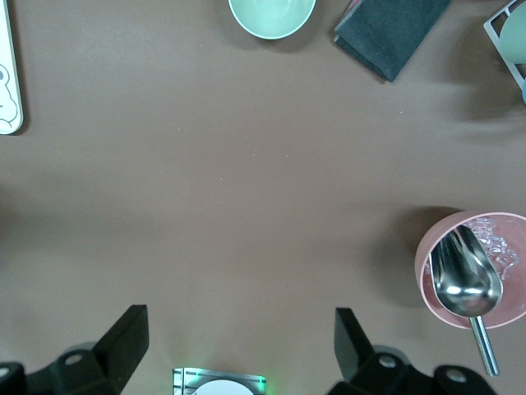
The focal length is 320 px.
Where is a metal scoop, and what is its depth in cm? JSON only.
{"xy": [466, 280], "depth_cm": 50.7}
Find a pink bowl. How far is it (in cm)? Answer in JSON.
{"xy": [510, 225], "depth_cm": 49.4}
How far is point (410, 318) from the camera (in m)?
0.604
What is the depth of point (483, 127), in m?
0.507
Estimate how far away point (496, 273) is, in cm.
49.6
